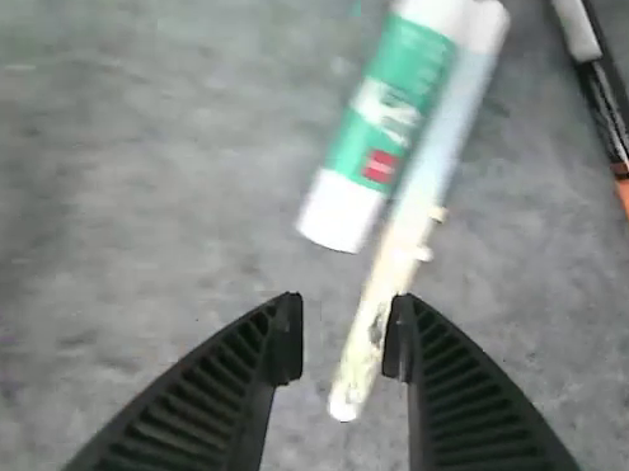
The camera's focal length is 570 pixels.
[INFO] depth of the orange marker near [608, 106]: 17 centimeters
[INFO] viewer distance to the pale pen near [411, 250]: 18 centimeters
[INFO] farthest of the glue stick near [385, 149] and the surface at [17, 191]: the surface at [17, 191]
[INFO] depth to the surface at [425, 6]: 16 centimeters
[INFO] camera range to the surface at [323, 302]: 20 centimeters
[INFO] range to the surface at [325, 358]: 20 centimeters
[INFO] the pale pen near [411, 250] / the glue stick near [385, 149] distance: 4 centimeters
